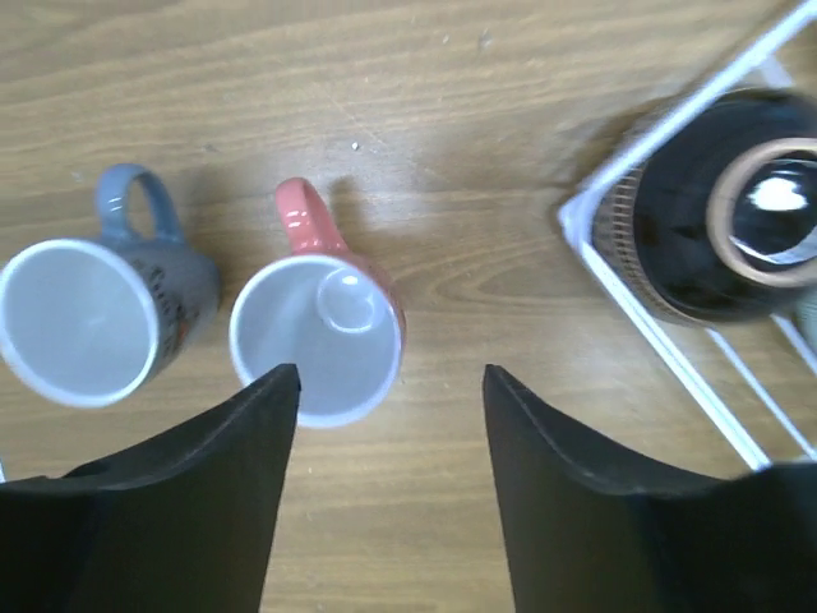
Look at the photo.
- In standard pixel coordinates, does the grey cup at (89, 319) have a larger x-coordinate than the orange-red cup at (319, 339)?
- no
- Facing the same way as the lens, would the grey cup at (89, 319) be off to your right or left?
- left
